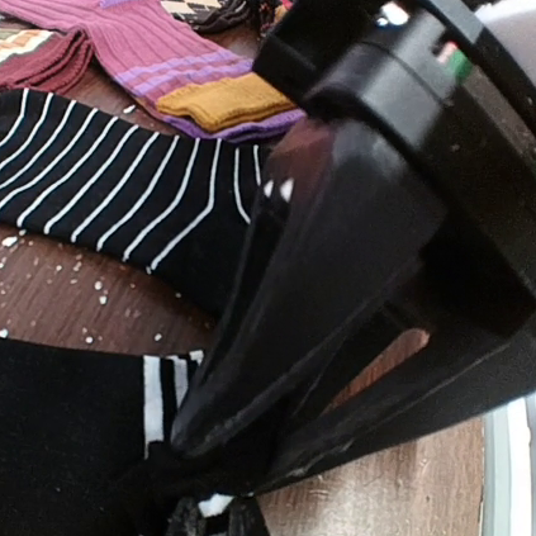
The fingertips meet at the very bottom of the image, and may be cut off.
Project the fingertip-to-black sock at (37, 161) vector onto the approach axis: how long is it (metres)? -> 0.109m.
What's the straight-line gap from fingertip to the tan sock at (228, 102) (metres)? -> 0.182m.
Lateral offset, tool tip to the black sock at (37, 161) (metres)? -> Left by 0.077m.
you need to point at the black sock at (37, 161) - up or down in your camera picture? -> Up.
